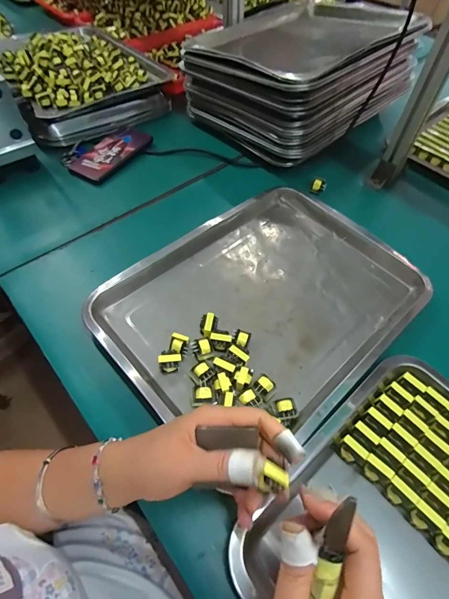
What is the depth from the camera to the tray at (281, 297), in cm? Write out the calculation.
Edges: (341, 214), (160, 421)
Actual size across the line of sight ≈ 34.5 cm
Size in the image = √((341 - 160)² + (421 - 214)²) = 275 px
Focal length ≈ 330 px
Depth = focal length · actual size / size in the image = 330 · 34.5 / 275 = 41.4 cm
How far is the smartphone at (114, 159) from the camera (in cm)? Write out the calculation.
Edges: (79, 177), (144, 132)
Actual size across the line of sight ≈ 14.2 cm
Size in the image = √((144 - 79)² + (177 - 132)²) = 79 px
Depth = focal length · actual size / size in the image = 330 · 14.2 / 79 = 59.3 cm
